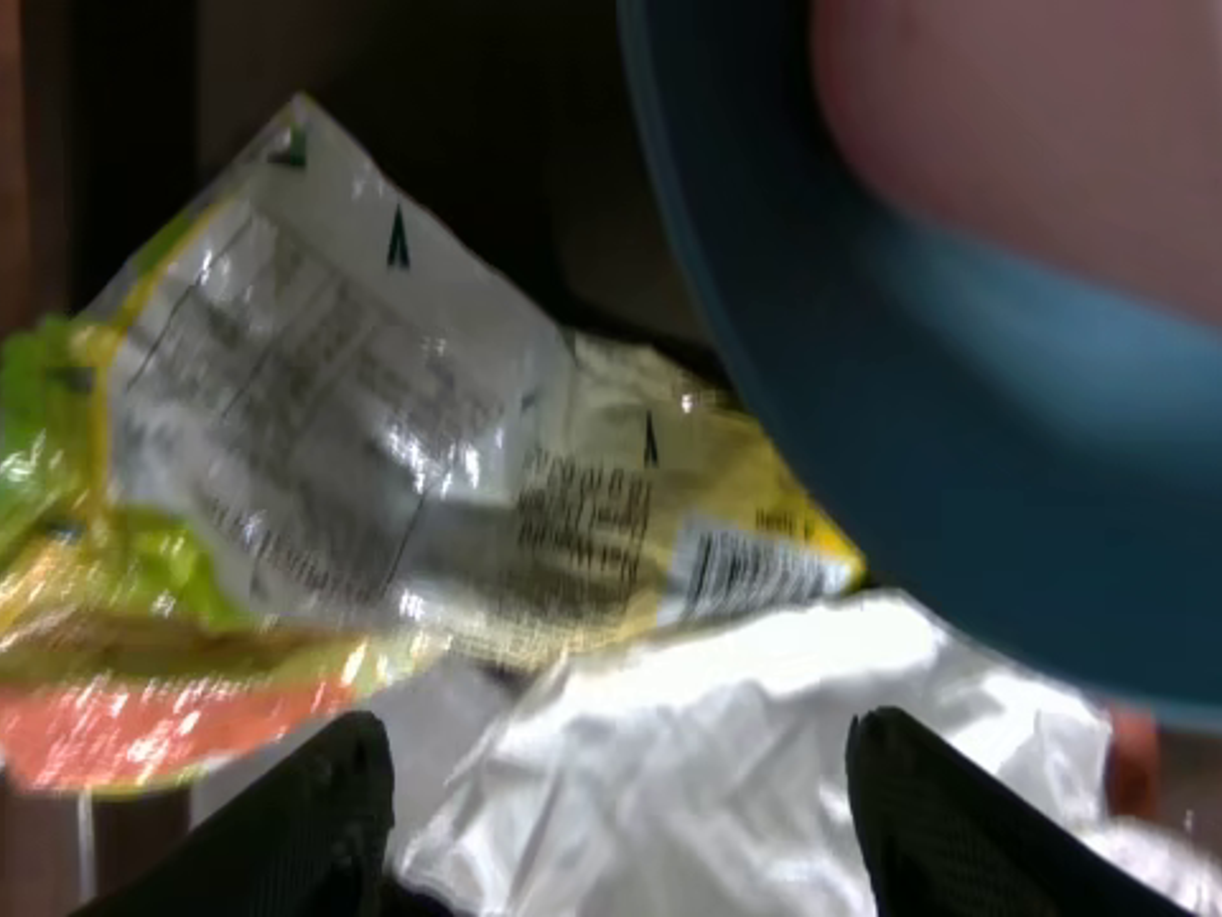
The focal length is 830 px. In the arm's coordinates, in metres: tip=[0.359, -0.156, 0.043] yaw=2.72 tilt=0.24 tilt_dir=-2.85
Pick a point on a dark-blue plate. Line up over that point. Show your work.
Dark-blue plate: at (1134, 495)
Where the gripper would land: (590, 664)
Offset right in the image ≈ 0.092 m
Offset up in the image ≈ 0.016 m
Image right, in the arm's axes = (cos(yaw), sin(yaw)) = (cos(2.72), sin(2.72)) = (-0.912, 0.409)
Image up, in the arm's axes = (-sin(yaw), cos(yaw)) = (-0.409, -0.912)
Move = offset right × image right + offset up × image up = 0.092 × (-0.912, 0.409) + 0.016 × (-0.409, -0.912) = (-0.090, 0.023) m
Goal = tip + move = (0.359, -0.156) + (-0.090, 0.023) = (0.269, -0.133) m
Length of the move = √((-0.090)² + 0.023²) = 0.093 m
Already lined up (within 0.02 m)? 0.093 ≥ 0.02, so no
